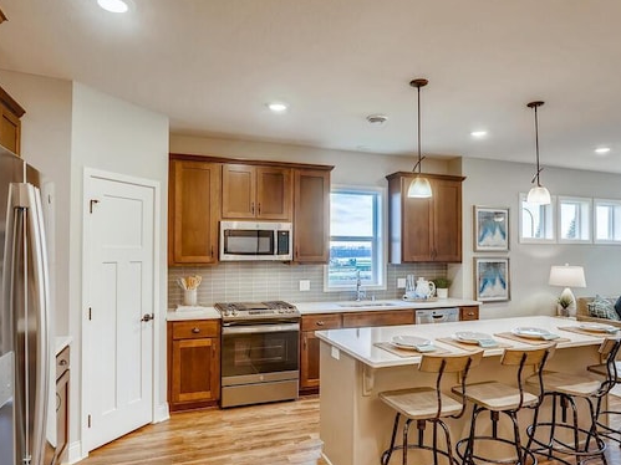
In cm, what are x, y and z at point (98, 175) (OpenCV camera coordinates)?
(-155, -41, 334)

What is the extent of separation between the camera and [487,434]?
292cm

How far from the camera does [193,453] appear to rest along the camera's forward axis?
319cm

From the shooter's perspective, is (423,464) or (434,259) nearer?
(423,464)

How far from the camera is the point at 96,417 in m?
3.28

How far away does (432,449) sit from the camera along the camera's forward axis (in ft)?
8.06

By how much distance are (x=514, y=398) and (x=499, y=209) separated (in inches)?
146

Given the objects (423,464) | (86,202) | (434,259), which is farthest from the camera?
(434,259)

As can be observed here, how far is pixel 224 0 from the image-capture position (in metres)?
2.23

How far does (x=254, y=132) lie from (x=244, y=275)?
5.03 feet

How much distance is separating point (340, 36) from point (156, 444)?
3.15 meters

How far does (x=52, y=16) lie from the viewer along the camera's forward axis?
2.42 metres

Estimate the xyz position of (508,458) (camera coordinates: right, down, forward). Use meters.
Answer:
(1.37, 1.57, 2.93)

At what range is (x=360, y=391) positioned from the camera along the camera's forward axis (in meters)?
2.60

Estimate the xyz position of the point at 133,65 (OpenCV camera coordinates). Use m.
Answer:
(-1.15, -1.09, 3.00)

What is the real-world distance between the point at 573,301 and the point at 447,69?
435cm

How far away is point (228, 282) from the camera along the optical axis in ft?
15.8

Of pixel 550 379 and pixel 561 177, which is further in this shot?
pixel 561 177

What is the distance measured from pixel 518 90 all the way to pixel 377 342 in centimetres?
219

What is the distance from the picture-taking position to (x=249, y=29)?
251cm

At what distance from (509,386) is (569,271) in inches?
136

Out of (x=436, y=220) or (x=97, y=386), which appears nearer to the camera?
(x=97, y=386)

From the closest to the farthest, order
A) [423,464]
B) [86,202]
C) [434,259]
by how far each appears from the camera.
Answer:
[423,464]
[86,202]
[434,259]
